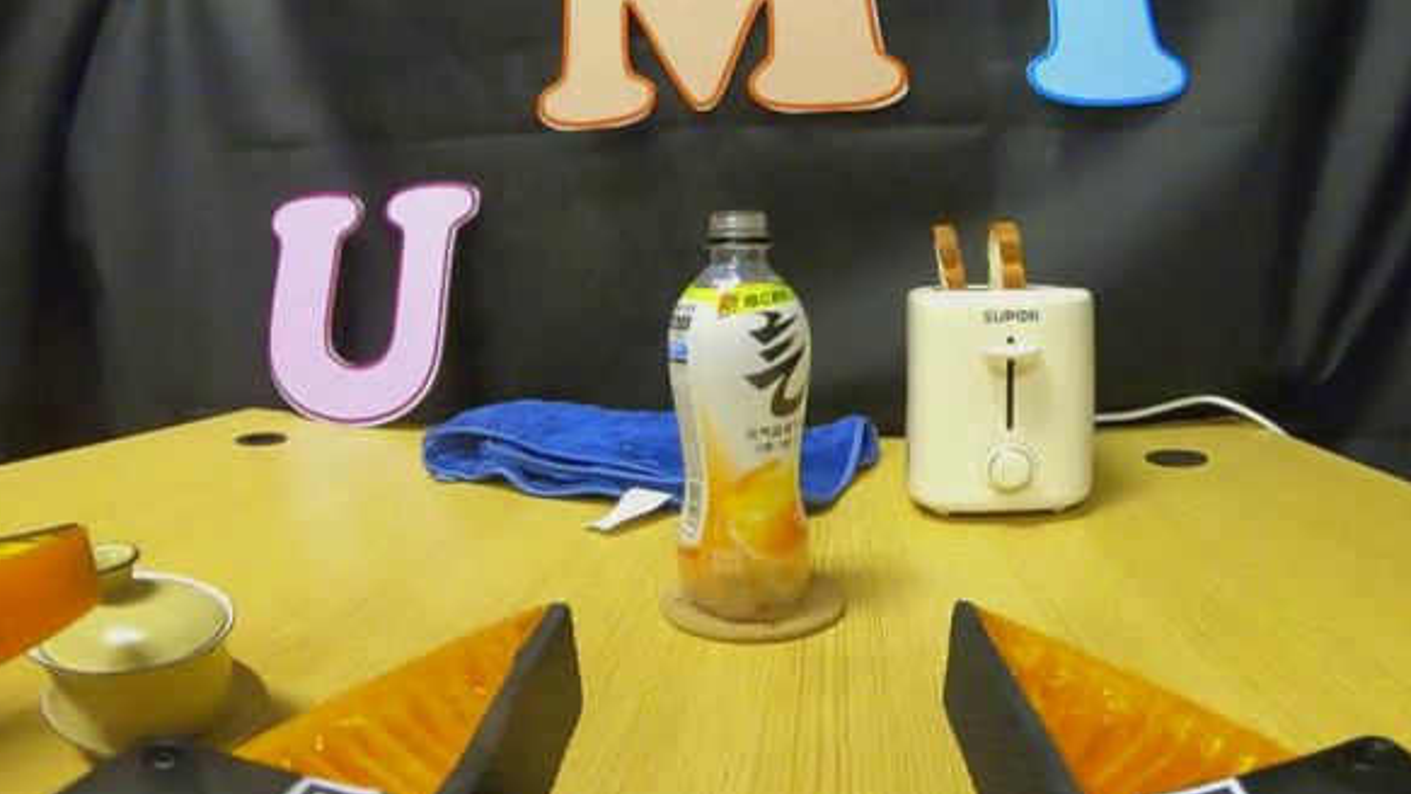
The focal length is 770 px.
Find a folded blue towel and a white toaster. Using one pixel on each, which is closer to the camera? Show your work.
Folded blue towel: pixel (579, 446), depth ≈ 60.2 cm
White toaster: pixel (1003, 393), depth ≈ 48.3 cm
Depths: 48.3 < 60.2
Closer: white toaster
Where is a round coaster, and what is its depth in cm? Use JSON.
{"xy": [753, 616], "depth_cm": 35.9}
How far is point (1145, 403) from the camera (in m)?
0.716
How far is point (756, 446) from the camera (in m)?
0.342
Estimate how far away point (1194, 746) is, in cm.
8.6
